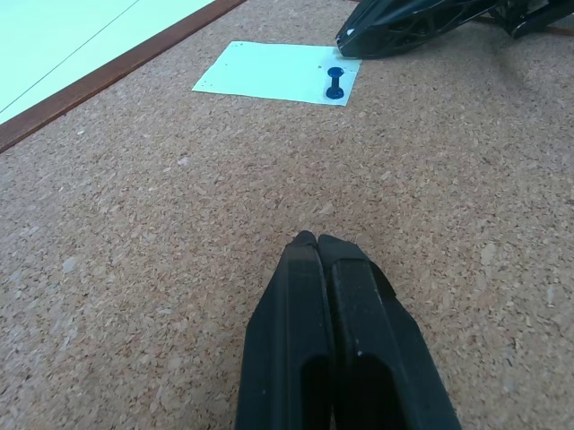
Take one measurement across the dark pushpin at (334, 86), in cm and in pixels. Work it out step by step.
True size ≈ 1.3 cm
Endpoints: (334, 67), (334, 98)
Size in pixels = 98 − 67 = 31 px
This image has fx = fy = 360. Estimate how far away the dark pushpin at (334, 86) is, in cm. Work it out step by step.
Depth = focal length × true size / size in pixels = 360 × 1.3 / 31 = 15.1 cm
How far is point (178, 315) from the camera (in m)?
0.099
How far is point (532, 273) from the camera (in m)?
0.097
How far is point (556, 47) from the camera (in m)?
0.164
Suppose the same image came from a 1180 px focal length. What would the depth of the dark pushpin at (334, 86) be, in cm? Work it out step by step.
Depth = focal length × true size / size in pixels = 1180 × 1.3 / 31 = 49.5 cm
